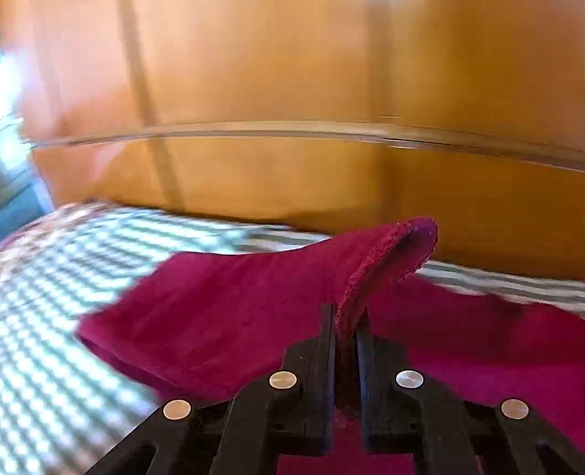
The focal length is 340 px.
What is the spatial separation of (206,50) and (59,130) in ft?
1.672

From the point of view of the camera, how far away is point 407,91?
30.6 centimetres

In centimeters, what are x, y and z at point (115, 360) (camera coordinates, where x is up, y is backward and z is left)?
(-12.7, -30.9, 19.0)

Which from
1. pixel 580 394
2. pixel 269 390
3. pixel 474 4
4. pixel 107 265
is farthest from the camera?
pixel 107 265

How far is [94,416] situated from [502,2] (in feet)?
1.794

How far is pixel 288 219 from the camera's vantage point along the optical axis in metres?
0.487

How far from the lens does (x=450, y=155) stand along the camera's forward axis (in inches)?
12.79

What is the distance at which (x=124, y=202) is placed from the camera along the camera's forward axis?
0.660 meters

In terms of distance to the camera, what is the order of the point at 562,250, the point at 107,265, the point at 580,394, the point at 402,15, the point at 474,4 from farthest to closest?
1. the point at 107,265
2. the point at 562,250
3. the point at 402,15
4. the point at 474,4
5. the point at 580,394

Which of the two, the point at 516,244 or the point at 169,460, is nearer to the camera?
the point at 169,460

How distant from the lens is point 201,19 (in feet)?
1.156

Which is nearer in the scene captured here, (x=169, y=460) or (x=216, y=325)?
(x=169, y=460)

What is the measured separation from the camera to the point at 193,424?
0.069 meters

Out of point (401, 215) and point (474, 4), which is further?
point (401, 215)

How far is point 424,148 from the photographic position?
33.5 cm

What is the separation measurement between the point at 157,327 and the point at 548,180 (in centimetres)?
43.6

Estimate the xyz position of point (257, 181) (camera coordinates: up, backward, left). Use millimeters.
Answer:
(78, -472, 50)

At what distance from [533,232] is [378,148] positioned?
0.688 feet

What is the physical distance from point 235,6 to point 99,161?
461mm

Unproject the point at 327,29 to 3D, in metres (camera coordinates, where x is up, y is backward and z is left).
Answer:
(0.213, -0.302, -0.028)

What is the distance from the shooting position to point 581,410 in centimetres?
15.4

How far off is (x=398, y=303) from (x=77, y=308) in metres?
0.398

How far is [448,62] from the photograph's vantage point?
26.8 cm
